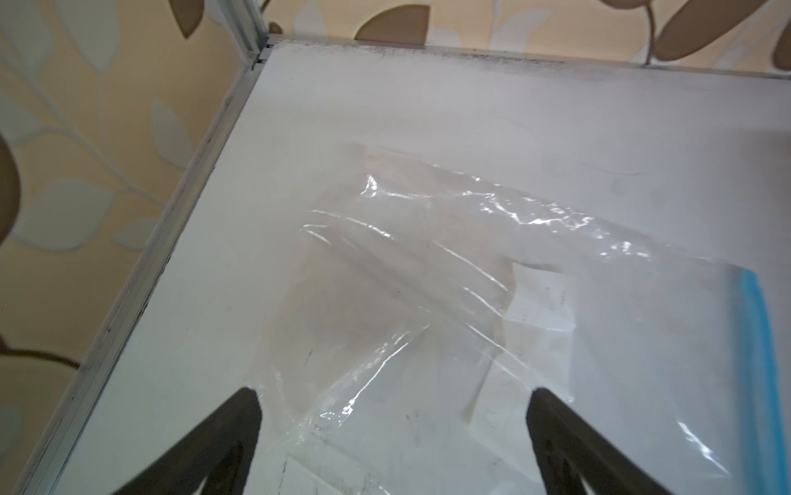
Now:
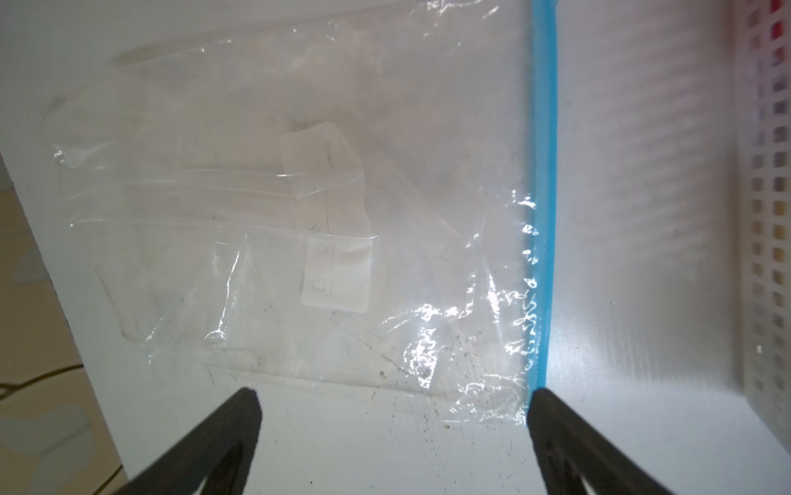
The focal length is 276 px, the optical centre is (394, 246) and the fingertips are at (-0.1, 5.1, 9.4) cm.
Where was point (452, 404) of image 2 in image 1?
out of view
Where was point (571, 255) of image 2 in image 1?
out of view
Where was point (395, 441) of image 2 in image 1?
out of view
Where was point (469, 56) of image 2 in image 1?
[686, 288]
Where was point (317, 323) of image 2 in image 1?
[468, 466]
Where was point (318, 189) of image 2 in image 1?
[526, 320]
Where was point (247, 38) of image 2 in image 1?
[509, 191]
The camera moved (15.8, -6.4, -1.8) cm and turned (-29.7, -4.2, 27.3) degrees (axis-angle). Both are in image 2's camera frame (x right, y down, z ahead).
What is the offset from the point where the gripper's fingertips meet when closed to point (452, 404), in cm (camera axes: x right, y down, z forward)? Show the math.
In image 1: out of view, so can't triangulate
Depth by eye ≈ 21.2 cm
Right of the camera ≈ 4.5 cm
Down from the camera ≈ 11.3 cm
From the fingertips = (right, down, depth) − fingertips = (4.5, 11.3, 21.2) − (-0.1, 5.1, 9.4) = (4.6, 6.2, 11.8) cm
Would the fingertips close on that exact spot? no
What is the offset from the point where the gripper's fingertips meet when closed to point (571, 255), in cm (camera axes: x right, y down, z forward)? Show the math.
In image 1: out of view, so can't triangulate
Depth by eye ≈ 18.0 cm
Right of the camera = (x − centre x) × depth ÷ focal length = (571 − 394) × 18.0 ÷ 276 = 11.5 cm
Down from the camera = (y − centre y) × depth ÷ focal length = (255 − 246) × 18.0 ÷ 276 = 0.6 cm
From the fingertips = (right, down, depth) − fingertips = (11.5, 0.6, 18.0) − (-0.1, 5.1, 9.4) = (11.6, -4.5, 8.6) cm
Would the fingertips close on that exact spot? no
